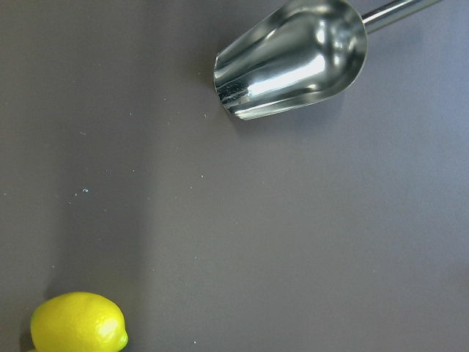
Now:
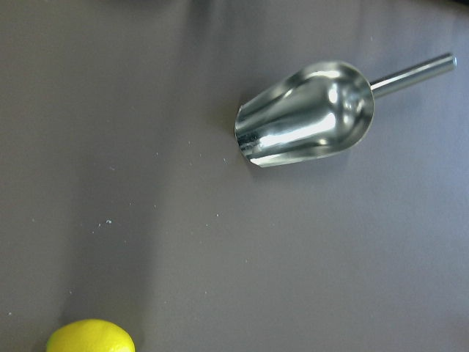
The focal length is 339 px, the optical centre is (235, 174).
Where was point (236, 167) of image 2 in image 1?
[218, 123]
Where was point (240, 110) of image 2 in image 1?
[218, 58]
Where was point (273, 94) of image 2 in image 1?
[255, 36]
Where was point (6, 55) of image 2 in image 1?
out of view
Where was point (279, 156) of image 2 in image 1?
[264, 107]
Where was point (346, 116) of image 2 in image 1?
[336, 56]
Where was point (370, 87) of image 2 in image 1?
[362, 21]
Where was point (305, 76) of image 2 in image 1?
[289, 13]
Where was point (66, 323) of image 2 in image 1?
[52, 297]
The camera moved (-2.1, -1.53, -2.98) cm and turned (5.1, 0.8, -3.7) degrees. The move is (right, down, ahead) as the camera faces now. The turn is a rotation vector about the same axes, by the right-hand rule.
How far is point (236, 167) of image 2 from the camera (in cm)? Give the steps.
Match in image 1: (218, 123)
Lens distortion: small
Corrected for the turn = (218, 123) rotated by (-5.1, -0.8, 3.7) degrees = (216, 152)
Parallax in x = 216 − 236 = -20 px
Pixels from centre = 216 − 235 = -19 px
Depth = (focal length × move right − pixels from centre × move ahead) / parallax = (339 × (-2.1) − (-19) × (-2.98)) / (-20) = (-711.9 − 56.62) / (-20) = -768.52 / (-20) = 38.4 cm
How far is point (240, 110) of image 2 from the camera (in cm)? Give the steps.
Match in image 1: (218, 58)
Lens distortion: small
Corrected for the turn = (218, 58) rotated by (-5.1, -0.8, 3.7) degrees = (220, 90)
Parallax in x = 220 − 240 = -20 px
Pixels from centre = 220 − 235 = -15 px
Depth = (focal length × move right − pixels from centre × move ahead) / parallax = (339 × (-2.1) − (-15) × (-2.98)) / (-20) = (-711.9 − 44.7) / (-20) = -756.6 / (-20) = 37.8 cm
